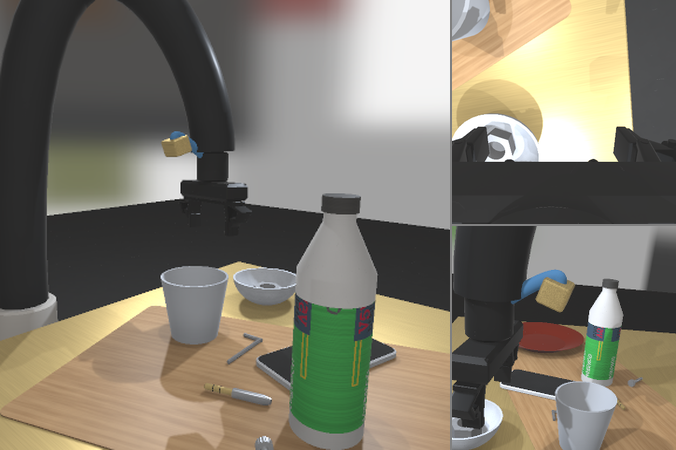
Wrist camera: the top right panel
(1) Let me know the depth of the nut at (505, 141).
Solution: roughly 22.1cm
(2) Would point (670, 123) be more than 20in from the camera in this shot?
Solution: yes
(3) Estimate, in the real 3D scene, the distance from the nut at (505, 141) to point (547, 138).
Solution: roughly 5.5cm
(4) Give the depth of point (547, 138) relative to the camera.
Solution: roughly 24.9cm
